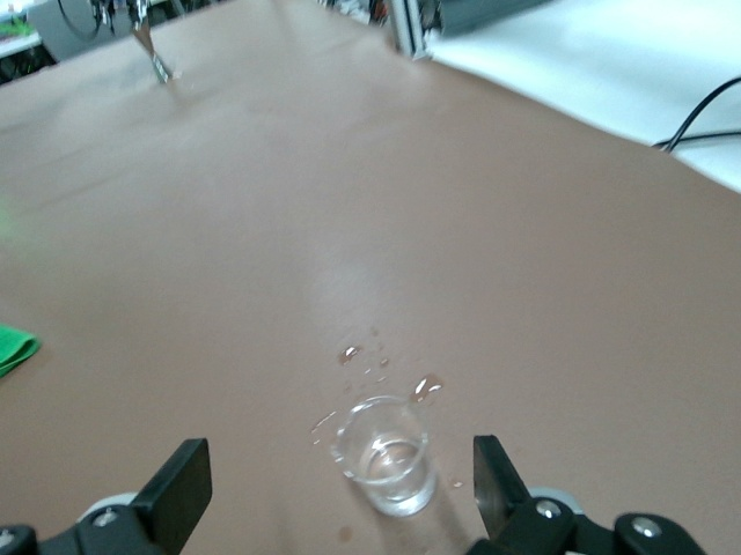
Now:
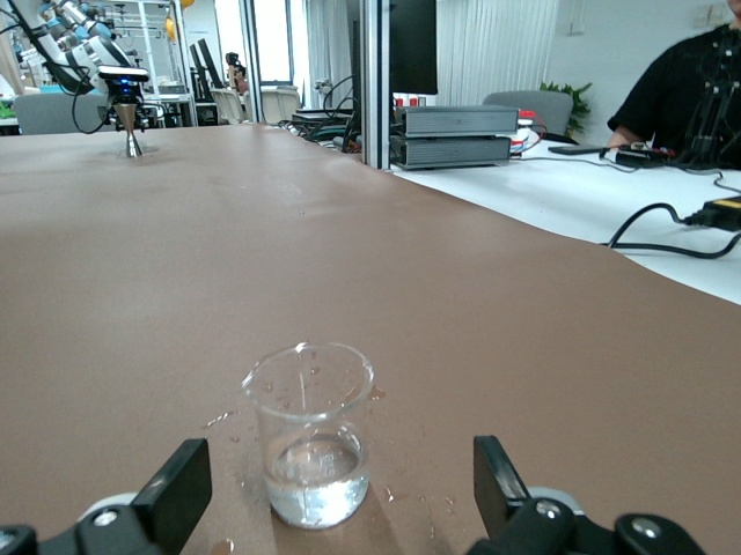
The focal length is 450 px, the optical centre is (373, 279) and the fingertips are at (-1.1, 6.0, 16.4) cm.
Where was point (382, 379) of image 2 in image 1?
[441, 364]
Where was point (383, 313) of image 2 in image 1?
[436, 283]
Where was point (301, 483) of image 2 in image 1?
[384, 482]
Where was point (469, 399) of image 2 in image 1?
[515, 380]
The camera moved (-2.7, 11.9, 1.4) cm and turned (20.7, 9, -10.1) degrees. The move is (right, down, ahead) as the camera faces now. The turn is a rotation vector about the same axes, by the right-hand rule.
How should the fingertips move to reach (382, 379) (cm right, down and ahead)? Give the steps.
Match in image 1: (441, 364)
Lens distortion: small
Without the rotation = (441, 364) rotated by (-20.7, -9, 10.1) degrees = (340, 558)
Shift in y = 558 - 379 = 179 px
Pixels from centre = 558 - 279 = 279 px
Depth = (focal length · move down - pixels from centre · move ahead) / shift = (450 · 11.9 - 279 · 1.4) / 179 = (5355 - 390.6) / 179 = 4964.4 / 179 = 27.7 cm
Right of the camera = (x - centre x) · depth / focal length = (382 - 373) · 27.7 / 450 = 0.6 cm
Down from the camera = (y - centre y) · depth / focal length = (379 - 279) · 27.7 / 450 = 6.2 cm
Offset = (right, down, depth) - fingertips = (0.6, 6.2, 27.7) - (-1.1, 6.0, 16.4) = (1.7, 0.2, 11.3) cm
Between the fingers? no
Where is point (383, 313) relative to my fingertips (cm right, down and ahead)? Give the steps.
Match in image 1: (436, 283)
Lens distortion: small
Without the rotation = (436, 283) rotated by (-20.7, -9, 10.1) degrees = (350, 458)
Shift in y = 458 - 313 = 145 px
Pixels from centre = 458 - 279 = 179 px
Depth = (focal length · move down - pixels from centre · move ahead) / shift = (450 · 11.9 - 179 · 1.4) / 145 = (5355 - 250.6) / 145 = 5104.4 / 145 = 35.2 cm
Right of the camera = (x - centre x) · depth / focal length = (383 - 373) · 35.2 / 450 = 0.8 cm
Down from the camera = (y - centre y) · depth / focal length = (313 - 279) · 35.2 / 450 = 2.7 cm
Offset = (right, down, depth) - fingertips = (0.8, 2.7, 35.2) - (-1.1, 6.0, 16.4) = (1.9, -3.3, 18.8) cm
Between the fingers? no
